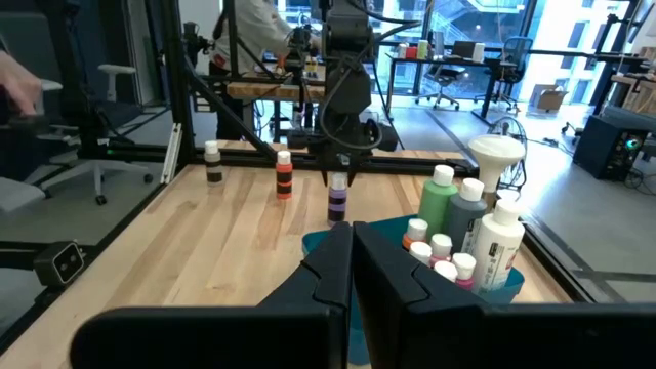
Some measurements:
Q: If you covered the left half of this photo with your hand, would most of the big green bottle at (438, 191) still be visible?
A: yes
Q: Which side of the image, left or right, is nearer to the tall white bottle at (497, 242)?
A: right
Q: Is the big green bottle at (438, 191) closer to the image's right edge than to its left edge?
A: yes
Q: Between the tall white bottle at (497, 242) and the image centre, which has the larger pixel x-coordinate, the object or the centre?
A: the object
